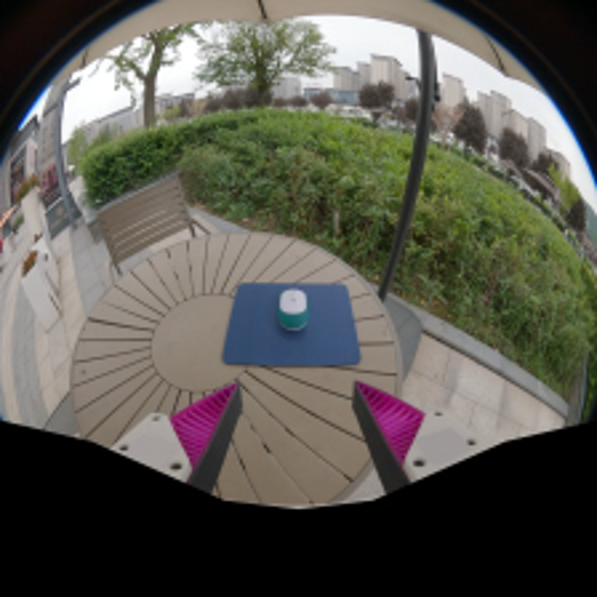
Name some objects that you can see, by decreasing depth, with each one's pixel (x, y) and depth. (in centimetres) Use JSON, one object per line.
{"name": "wooden chair", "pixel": [155, 211], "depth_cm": 92.9}
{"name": "blue placemat", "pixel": [254, 337], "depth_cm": 44.4}

